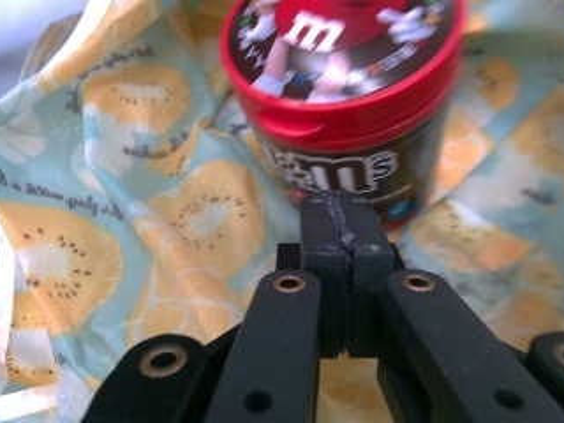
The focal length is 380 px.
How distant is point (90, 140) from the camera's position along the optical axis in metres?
0.163

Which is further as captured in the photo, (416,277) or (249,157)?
(249,157)

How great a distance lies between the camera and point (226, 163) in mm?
165

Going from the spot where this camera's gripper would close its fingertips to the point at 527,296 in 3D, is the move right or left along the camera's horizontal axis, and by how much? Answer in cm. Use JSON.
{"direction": "right", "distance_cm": 6.4}

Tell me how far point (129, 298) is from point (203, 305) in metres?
0.038

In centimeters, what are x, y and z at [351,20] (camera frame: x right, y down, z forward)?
(1.7, -4.7, 9.2)

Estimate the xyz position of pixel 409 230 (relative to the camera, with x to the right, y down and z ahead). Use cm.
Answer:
(4.8, 0.7, 14.0)

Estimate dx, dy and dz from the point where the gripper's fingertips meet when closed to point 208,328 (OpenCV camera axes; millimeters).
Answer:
(-39, 29, 7)

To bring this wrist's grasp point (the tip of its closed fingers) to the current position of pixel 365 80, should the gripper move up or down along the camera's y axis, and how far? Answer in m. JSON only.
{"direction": "up", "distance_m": 0.036}

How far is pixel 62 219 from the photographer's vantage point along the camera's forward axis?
0.520ft

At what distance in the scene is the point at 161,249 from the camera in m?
0.151

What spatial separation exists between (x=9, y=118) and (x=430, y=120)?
16.1 centimetres

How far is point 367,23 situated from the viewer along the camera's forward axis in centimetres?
9.1

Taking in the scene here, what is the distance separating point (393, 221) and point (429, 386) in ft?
0.282

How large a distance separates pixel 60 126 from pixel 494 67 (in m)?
0.187

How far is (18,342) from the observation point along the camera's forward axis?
6.50 inches

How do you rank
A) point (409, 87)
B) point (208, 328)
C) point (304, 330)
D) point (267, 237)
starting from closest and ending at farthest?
point (304, 330) < point (409, 87) < point (208, 328) < point (267, 237)

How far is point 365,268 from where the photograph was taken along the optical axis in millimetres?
78

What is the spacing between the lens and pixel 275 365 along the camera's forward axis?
5.4 centimetres

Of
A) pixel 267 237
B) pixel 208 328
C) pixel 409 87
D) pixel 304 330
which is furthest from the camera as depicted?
pixel 267 237

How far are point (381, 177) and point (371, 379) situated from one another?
0.057m

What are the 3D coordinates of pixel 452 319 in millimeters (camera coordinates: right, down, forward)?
(28, 18, 62)

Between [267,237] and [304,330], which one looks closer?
[304,330]

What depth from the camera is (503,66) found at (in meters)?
0.157

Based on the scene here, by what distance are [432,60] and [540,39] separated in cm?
9.2

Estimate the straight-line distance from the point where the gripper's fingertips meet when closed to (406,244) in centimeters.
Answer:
4.0

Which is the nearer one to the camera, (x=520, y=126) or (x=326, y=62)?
(x=326, y=62)
